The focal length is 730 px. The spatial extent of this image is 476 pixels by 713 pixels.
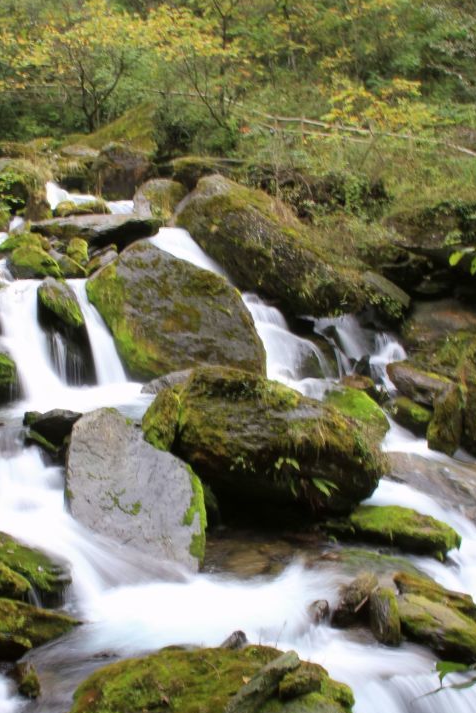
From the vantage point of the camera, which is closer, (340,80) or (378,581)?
(378,581)

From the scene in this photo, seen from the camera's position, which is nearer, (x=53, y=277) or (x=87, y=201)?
(x=53, y=277)

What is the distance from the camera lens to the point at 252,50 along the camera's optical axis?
57.1 feet

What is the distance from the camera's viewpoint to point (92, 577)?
5.91 meters

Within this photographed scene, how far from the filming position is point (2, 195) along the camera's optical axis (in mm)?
13191

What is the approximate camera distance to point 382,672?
492 centimetres

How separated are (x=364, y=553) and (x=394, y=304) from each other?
693 centimetres

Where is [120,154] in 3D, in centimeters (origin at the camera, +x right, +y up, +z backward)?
(-265, 453, -1647)

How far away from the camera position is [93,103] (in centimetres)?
1943

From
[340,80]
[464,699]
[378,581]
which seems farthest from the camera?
[340,80]

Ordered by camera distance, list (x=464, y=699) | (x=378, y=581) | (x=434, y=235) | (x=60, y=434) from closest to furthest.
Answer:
(x=464, y=699)
(x=378, y=581)
(x=60, y=434)
(x=434, y=235)

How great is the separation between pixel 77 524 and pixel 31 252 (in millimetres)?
5865

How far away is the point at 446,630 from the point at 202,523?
234 cm

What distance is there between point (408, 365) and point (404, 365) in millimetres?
129

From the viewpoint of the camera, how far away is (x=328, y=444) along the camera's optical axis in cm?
728

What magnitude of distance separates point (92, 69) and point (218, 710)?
17.5m

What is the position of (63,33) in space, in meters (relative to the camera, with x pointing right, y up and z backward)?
(-4.55, 8.38, -19.13)

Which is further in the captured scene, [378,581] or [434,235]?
[434,235]

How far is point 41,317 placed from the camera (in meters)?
9.86

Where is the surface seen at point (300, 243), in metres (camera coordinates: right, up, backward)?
(1.04, 1.89, -12.36)

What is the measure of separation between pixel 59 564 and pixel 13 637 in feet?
3.75

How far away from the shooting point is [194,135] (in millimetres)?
17567

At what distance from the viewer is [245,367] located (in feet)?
32.9
